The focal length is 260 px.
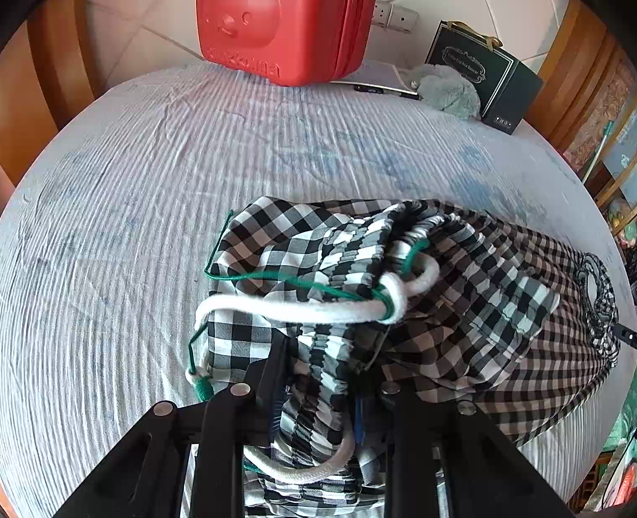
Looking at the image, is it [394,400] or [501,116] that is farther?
[501,116]

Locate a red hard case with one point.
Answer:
[281, 33]

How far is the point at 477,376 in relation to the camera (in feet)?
0.446

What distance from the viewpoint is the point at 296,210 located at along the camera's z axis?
173 millimetres

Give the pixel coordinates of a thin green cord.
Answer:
[273, 276]

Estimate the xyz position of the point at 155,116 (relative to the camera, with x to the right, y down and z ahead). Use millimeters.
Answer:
(-226, -204, 265)

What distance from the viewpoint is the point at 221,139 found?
0.247 m

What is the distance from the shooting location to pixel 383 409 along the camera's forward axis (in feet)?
0.228

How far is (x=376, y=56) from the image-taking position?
580mm

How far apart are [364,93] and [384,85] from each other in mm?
53

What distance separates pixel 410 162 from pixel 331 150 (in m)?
0.095

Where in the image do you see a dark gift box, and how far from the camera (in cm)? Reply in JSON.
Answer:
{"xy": [486, 83], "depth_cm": 36.2}

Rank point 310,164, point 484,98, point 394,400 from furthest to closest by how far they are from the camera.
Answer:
point 484,98 → point 310,164 → point 394,400

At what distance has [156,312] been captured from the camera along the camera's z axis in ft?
0.489

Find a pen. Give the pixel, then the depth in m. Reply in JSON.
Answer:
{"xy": [386, 91], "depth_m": 0.368}

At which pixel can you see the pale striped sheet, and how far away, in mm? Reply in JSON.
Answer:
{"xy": [127, 200], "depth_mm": 191}

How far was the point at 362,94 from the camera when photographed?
0.354 m

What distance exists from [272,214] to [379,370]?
0.121 meters

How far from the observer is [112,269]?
0.156 meters

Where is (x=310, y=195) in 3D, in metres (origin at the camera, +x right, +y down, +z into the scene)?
(-0.006, -0.056, 0.219)

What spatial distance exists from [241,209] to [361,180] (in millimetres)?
117

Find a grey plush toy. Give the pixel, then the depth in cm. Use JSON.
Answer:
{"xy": [448, 92], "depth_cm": 34.8}

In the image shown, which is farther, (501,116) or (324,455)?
(501,116)
